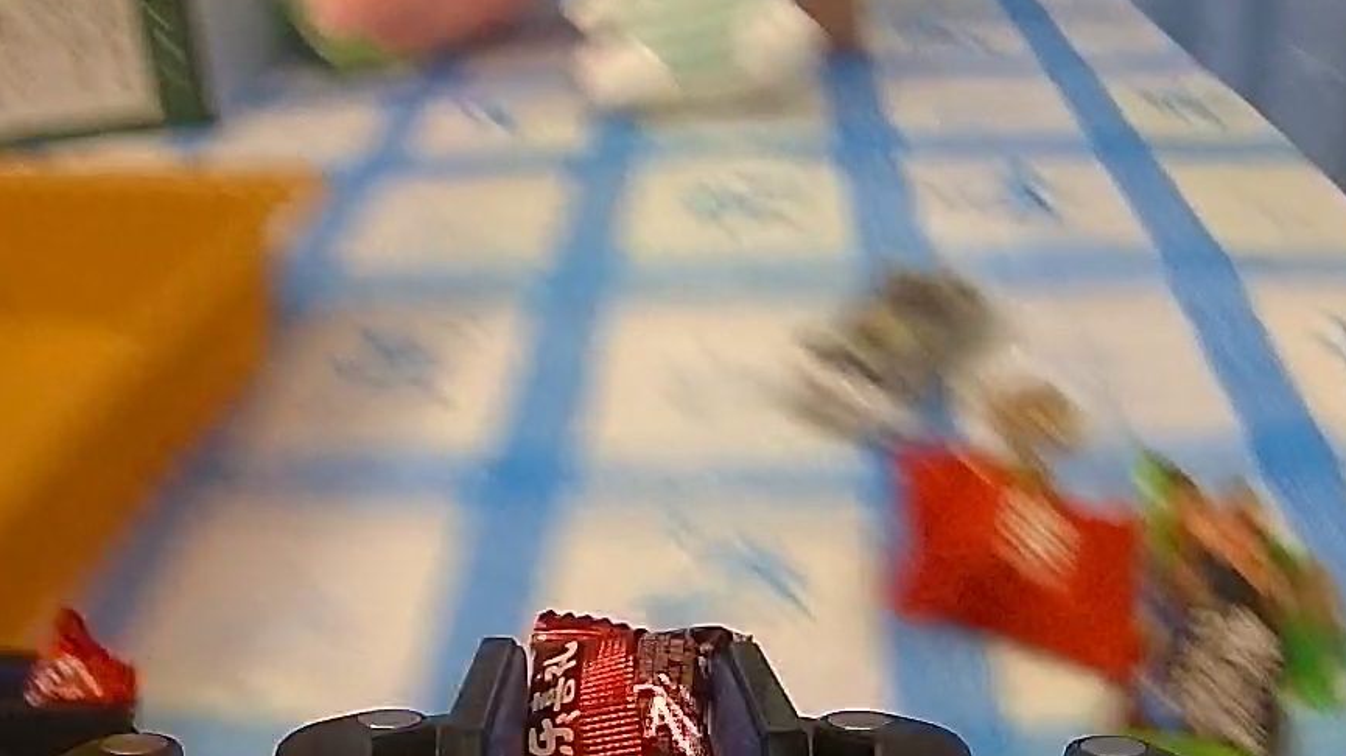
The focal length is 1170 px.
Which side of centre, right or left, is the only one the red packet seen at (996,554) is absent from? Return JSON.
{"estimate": "left"}
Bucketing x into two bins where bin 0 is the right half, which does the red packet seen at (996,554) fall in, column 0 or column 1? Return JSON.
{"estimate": "column 0"}
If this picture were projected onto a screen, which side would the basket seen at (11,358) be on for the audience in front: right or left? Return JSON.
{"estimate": "left"}
